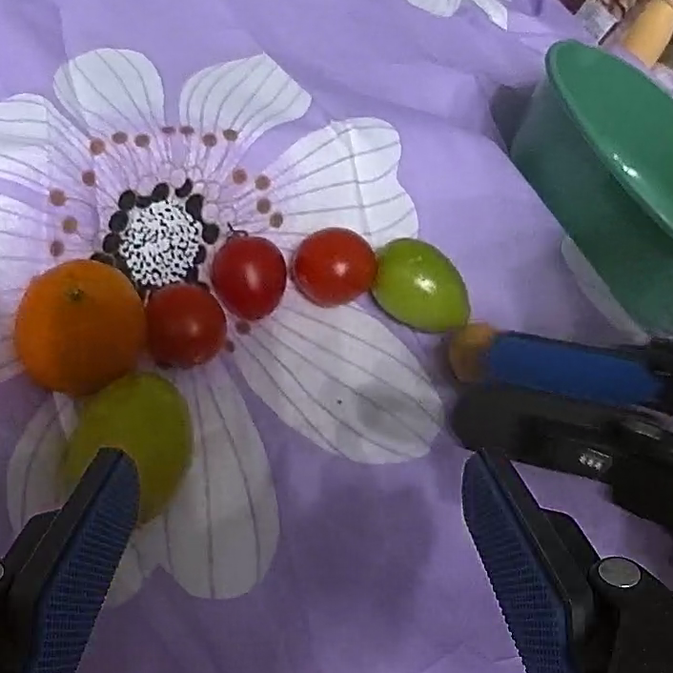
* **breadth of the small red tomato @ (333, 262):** 33 mm
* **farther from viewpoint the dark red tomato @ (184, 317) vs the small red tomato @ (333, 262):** The small red tomato
